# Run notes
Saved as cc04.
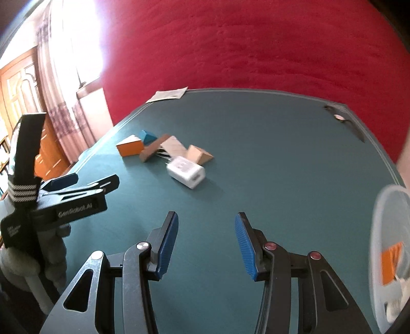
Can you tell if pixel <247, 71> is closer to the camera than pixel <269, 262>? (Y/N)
N
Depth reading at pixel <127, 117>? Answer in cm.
44.6 centimeters
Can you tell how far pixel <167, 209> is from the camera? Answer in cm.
18.6 centimeters
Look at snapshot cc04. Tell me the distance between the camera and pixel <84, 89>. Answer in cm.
115.3 centimeters
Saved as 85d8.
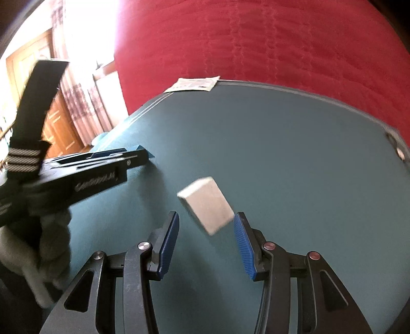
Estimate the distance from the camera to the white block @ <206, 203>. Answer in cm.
13.1 centimeters
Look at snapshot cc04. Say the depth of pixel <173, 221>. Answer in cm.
10.1 centimeters
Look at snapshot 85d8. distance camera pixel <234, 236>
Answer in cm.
12.6 centimeters
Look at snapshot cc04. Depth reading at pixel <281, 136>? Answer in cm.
26.3 centimeters
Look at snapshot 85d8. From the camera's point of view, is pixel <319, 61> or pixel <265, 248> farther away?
pixel <319, 61>
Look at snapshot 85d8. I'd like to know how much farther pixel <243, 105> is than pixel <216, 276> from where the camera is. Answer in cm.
18.1 centimeters
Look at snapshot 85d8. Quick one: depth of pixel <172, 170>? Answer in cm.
19.1 centimeters
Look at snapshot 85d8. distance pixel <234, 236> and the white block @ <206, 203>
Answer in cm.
3.7 centimeters
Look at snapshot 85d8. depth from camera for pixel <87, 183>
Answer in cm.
8.1 centimeters
